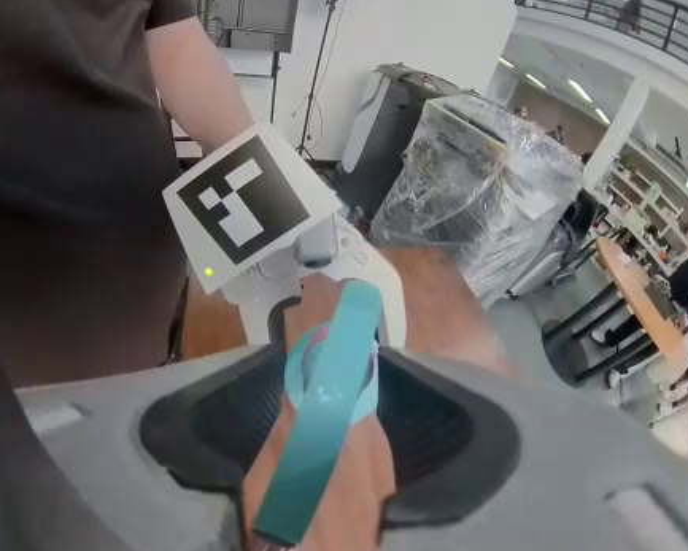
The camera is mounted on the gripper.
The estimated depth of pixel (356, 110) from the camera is 158.5 cm.
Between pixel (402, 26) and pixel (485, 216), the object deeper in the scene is pixel (402, 26).
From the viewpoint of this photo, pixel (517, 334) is 144.0 cm away.
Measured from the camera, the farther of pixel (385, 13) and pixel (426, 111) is pixel (385, 13).
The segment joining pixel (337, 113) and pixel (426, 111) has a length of 113.4 cm.
